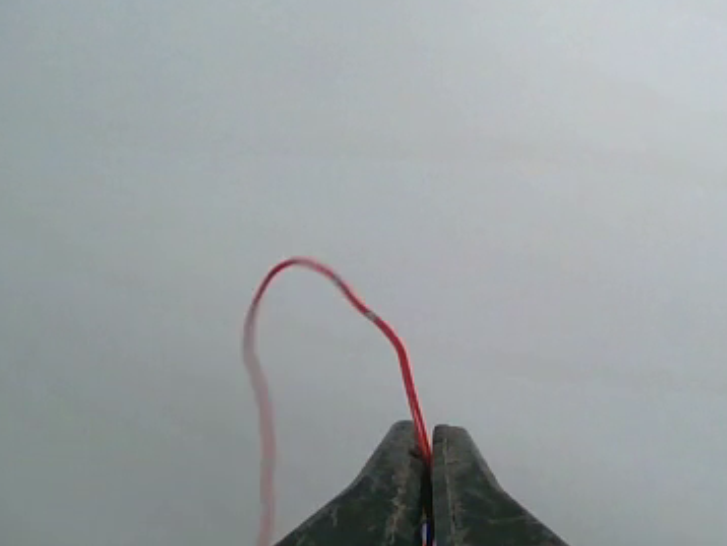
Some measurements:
The scene depth at the spot at pixel column 362, row 5 is 45.3 centimeters.
From the lens, the spot at pixel column 669, row 522 is about 41.0 centimeters away.
From where the picture was taken, the spot at pixel column 141, row 181 is about 51.8 centimeters away.
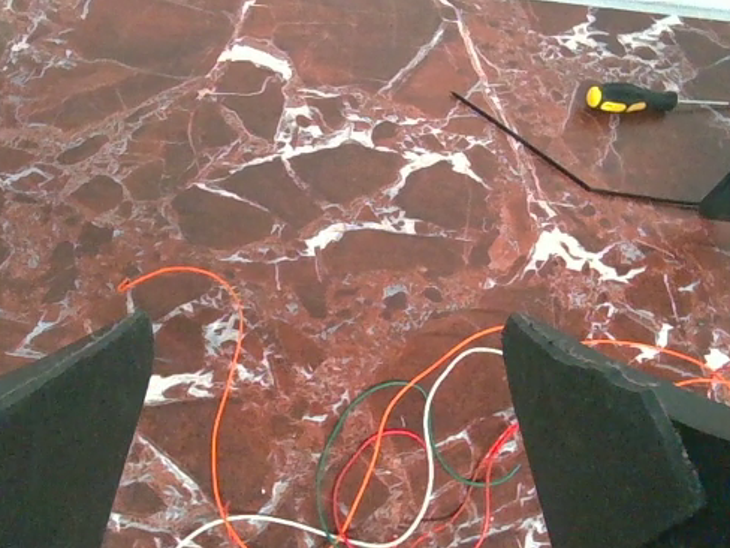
The scene depth at the spot at pixel column 109, row 433 is 11.9 centimeters.
From the lens, the spot at pixel column 72, row 174 is about 40.2 centimeters away.
From where the picture was taken, the spot at pixel column 566, row 276 is about 43.4 centimeters away.
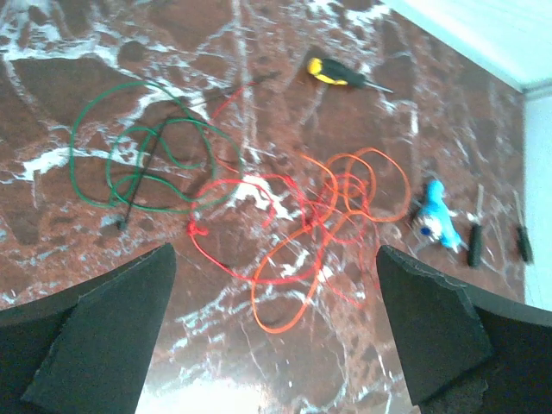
The scene depth at the spot at pixel column 477, row 109 is 58.6 centimeters.
From the lens, the spot at pixel column 497, row 374 is about 6.7 centimeters away.
From where the picture was taken, the spot at pixel column 244, row 301 is about 32.8 centimeters away.
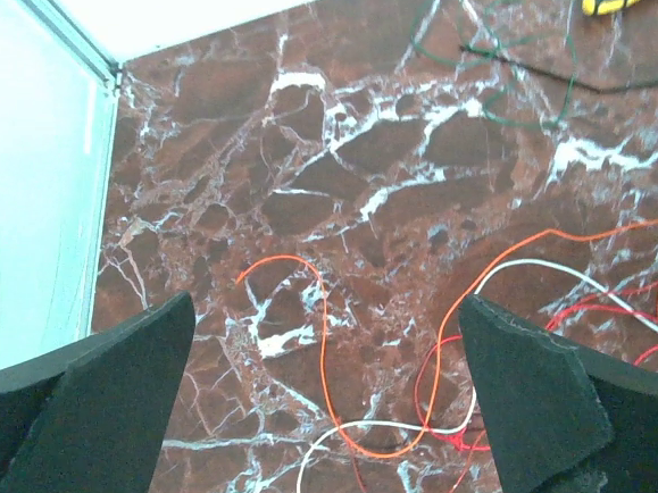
The scene depth at the spot at pixel column 201, row 352 is 39.3 centimeters.
From the lens, the spot at pixel column 350, row 135 is about 44.0 centimeters away.
From where the picture was taken, the spot at pixel column 292, row 308 is about 38.7 centimeters away.
